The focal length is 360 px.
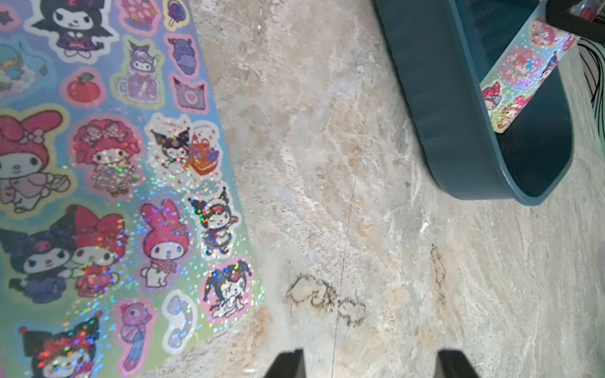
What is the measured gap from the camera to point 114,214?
157 millimetres

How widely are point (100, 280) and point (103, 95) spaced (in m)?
0.07

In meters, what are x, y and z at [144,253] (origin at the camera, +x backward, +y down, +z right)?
(-0.161, 0.023, -0.060)

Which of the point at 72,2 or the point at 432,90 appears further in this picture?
the point at 432,90

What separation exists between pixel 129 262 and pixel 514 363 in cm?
31.9

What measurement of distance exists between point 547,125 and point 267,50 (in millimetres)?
264

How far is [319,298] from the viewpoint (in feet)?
0.67

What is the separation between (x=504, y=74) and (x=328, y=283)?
0.664 ft

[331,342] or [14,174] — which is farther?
[331,342]

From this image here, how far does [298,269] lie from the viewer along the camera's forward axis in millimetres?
200

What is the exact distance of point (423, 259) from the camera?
10.11 inches

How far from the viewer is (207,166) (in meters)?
0.18

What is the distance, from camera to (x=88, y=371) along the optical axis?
14.9cm

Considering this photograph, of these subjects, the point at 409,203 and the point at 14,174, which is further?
the point at 409,203

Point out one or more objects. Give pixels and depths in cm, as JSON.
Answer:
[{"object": "table", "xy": [353, 108], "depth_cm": 23.6}, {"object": "storage box", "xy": [411, 20], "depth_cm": 23.3}]

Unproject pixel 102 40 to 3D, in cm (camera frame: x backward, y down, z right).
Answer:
(-16.1, -5.7, -7.9)

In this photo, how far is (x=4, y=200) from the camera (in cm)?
14.3

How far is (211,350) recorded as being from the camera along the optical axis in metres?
0.17
